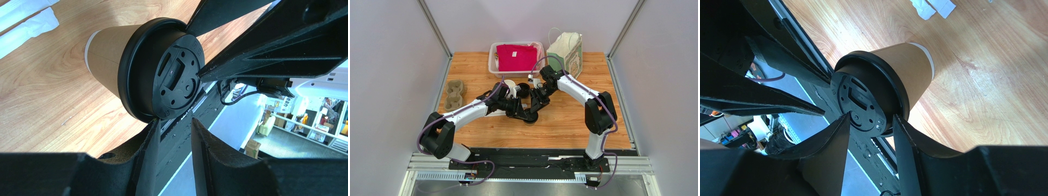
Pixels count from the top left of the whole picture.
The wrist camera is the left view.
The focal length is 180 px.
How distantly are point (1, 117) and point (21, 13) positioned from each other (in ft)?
0.28

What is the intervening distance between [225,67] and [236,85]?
0.42 meters

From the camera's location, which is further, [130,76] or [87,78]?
[87,78]

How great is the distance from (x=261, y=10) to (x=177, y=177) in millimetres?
507

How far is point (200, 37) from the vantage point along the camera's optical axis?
1.052ft

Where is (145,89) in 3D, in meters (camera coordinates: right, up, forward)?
(-0.021, 0.007, 0.122)

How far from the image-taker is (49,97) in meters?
0.17

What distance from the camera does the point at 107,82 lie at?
148 millimetres

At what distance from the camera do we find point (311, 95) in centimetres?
35.5

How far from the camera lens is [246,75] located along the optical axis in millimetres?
126

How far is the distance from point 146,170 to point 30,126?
15.3cm

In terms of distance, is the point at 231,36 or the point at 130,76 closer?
the point at 130,76

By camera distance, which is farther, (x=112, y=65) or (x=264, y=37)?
(x=112, y=65)

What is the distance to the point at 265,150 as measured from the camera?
12.841 ft

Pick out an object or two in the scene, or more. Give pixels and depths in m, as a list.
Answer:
- takeout coffee (106, 53): 0.143 m

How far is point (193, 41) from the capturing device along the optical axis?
0.14m

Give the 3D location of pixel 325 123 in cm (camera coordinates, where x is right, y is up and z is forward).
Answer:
(312.3, -49.6, 365.0)

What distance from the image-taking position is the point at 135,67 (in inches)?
4.79
